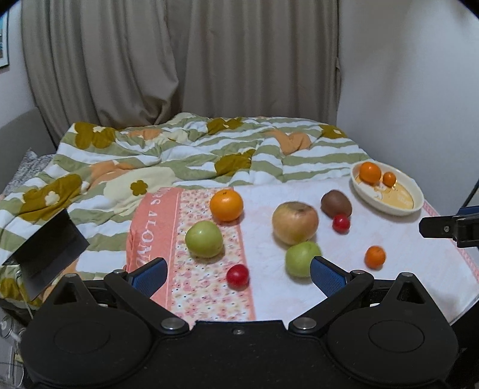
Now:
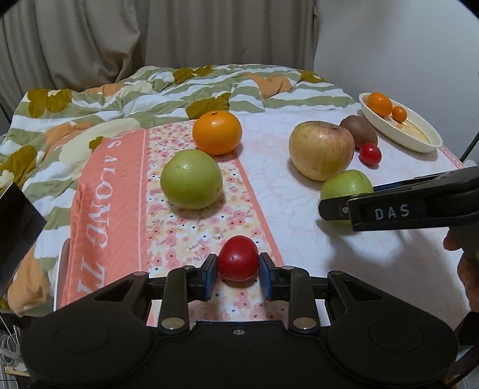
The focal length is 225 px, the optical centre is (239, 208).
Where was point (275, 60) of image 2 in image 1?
[301, 112]
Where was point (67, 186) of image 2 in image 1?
[109, 217]
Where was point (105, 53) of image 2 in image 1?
[146, 97]
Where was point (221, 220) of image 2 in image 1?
[219, 266]
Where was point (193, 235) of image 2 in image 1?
[202, 272]
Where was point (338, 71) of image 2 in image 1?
[357, 125]
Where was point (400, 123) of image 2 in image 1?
[389, 187]
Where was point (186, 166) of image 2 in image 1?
[200, 232]
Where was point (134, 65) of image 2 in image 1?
[172, 109]
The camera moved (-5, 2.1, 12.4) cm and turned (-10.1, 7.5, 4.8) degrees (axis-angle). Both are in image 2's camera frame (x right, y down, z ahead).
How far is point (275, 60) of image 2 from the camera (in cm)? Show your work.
Same point in image 1: (301, 112)
Lens distortion: too large to triangulate
Depth by eye ~ 131.3 cm
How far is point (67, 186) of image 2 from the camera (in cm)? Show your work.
Same point in image 1: (109, 217)
Lens distortion: too large to triangulate
Depth by eye ~ 49.5 cm
